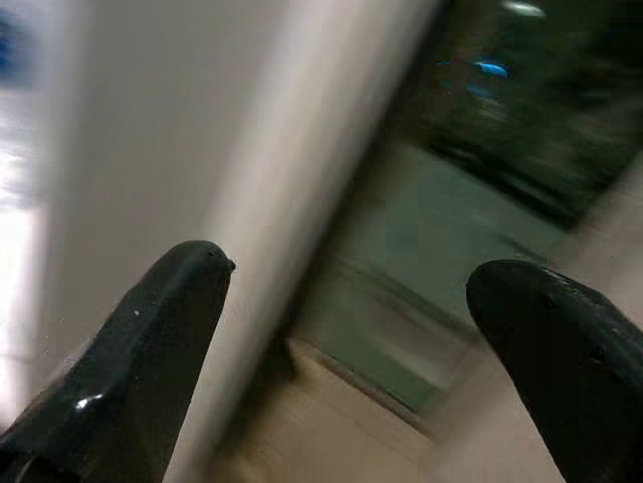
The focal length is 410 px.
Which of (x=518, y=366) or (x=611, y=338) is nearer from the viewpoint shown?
(x=611, y=338)

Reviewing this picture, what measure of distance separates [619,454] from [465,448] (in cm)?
99.1

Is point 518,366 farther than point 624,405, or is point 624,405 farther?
point 518,366

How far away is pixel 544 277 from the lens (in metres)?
0.078

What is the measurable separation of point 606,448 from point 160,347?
0.242 ft

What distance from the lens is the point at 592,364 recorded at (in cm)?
6.6

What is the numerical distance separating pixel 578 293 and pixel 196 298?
7.2 centimetres

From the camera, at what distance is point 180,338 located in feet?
0.242

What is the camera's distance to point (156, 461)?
67 mm

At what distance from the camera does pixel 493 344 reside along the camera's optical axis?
0.306 ft

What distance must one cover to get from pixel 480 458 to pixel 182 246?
101.7 cm

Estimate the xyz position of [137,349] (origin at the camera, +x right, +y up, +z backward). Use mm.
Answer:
(-27, -17, -61)

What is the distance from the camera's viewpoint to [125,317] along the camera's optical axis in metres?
0.065

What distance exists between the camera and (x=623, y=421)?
2.40 inches

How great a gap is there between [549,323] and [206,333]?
0.070 metres

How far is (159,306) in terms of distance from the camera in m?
0.068

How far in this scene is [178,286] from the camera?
74mm

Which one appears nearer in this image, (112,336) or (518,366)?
(112,336)

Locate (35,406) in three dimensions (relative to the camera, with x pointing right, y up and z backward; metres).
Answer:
(-0.039, -0.023, -0.055)

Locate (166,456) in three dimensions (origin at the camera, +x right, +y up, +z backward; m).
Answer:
(-0.027, -0.039, -0.071)
